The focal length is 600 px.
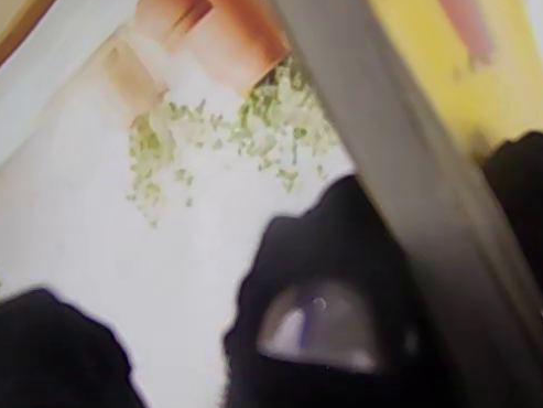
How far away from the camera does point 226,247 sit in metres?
0.555

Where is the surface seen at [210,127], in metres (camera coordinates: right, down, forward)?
(-0.052, -0.067, 0.541)

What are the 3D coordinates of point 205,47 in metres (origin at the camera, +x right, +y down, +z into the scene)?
(-0.055, -0.133, 0.527)

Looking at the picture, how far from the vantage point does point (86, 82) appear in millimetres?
566

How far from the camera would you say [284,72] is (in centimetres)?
51.3

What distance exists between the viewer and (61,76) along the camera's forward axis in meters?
0.568

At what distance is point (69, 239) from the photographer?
597mm

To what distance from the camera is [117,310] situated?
59.8 cm

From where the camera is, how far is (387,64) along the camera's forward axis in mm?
71

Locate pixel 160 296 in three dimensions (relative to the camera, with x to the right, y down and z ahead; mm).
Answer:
(-105, 89, 579)

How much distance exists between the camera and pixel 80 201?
1.930 feet

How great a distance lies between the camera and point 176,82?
541mm
